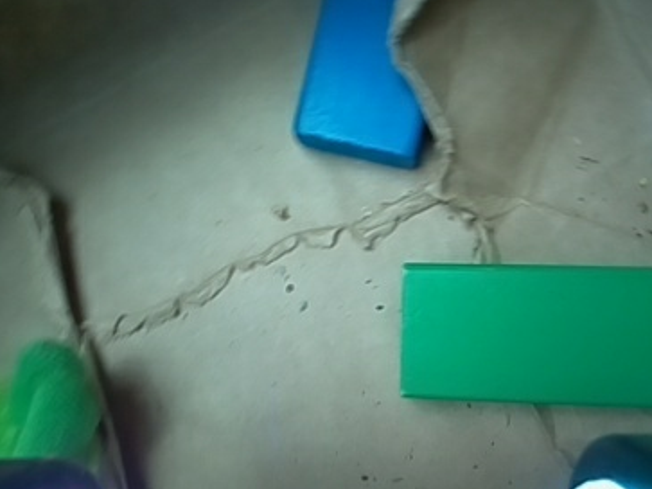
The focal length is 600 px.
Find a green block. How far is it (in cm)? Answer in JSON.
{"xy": [532, 333], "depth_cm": 12.3}
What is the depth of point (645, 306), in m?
0.120
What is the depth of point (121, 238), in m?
0.158
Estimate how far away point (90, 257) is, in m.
0.159
